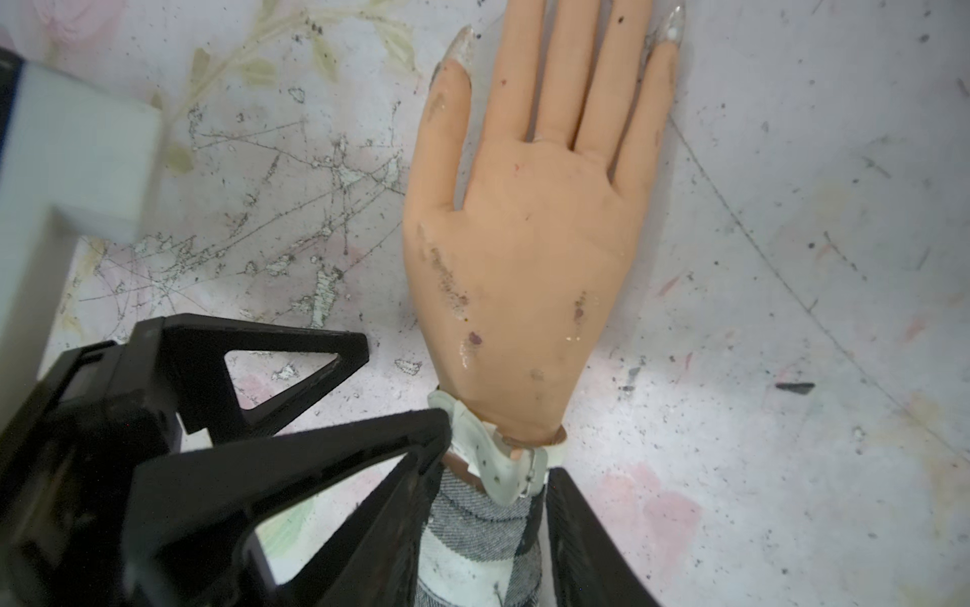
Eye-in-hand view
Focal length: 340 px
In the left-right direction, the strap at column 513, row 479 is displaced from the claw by 1.0 centimeters to the right.
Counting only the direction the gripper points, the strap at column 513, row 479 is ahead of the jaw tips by 1.2 centimeters.
